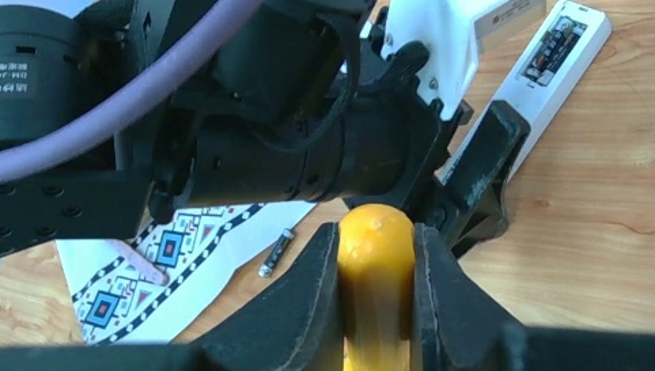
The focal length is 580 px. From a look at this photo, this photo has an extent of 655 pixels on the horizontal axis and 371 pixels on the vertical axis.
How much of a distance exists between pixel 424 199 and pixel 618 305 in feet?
0.411

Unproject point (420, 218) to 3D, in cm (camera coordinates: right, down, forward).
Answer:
(4.7, 1.6, 28.9)

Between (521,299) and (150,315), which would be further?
(150,315)

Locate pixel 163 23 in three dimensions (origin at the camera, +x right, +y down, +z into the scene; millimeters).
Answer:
(-49, -49, 179)

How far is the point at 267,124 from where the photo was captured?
0.703 feet

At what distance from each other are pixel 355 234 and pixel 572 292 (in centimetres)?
25.0

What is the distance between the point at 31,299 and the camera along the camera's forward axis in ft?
2.276

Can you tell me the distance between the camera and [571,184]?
0.340 m

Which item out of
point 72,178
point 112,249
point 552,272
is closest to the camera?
point 72,178

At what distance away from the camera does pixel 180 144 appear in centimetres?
21.3

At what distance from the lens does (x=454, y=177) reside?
0.280m

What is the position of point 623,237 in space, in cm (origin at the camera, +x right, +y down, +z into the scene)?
(16.5, 2.9, 31.3)

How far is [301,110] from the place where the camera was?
0.212 m

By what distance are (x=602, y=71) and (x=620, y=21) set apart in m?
0.035

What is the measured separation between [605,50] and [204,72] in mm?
269

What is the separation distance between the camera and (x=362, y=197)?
0.967 ft

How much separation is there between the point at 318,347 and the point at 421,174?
199 mm

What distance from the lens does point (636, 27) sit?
342mm

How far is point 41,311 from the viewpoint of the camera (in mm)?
675

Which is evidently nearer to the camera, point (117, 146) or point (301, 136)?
point (117, 146)

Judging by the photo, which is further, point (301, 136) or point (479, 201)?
point (479, 201)

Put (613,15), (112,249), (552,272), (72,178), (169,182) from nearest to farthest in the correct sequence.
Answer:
(72,178) < (169,182) < (552,272) < (613,15) < (112,249)

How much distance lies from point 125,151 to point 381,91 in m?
0.119
